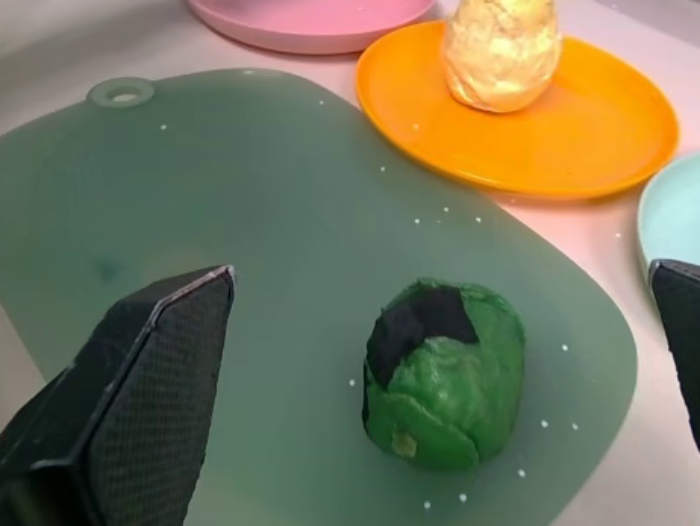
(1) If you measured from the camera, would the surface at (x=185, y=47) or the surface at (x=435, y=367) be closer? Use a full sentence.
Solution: Between the surface at (x=185, y=47) and the surface at (x=435, y=367), the one that comes first in depth is the surface at (x=435, y=367).
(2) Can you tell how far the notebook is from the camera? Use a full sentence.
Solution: This image doesn't seem to have a notebook in it.
